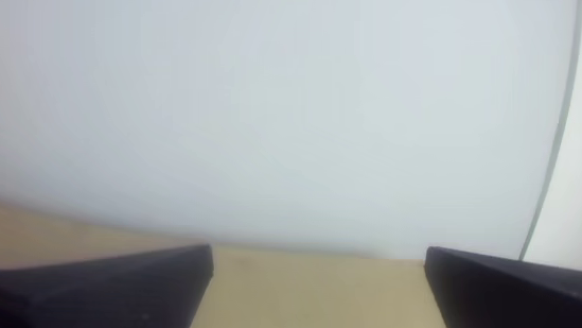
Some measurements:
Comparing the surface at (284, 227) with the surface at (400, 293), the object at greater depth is the surface at (284, 227).
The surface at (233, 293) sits 18.4 inches from the camera.
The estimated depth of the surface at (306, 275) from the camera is 20.5 inches.
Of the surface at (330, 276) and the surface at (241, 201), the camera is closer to the surface at (330, 276).
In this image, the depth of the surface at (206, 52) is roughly 23.5 inches.
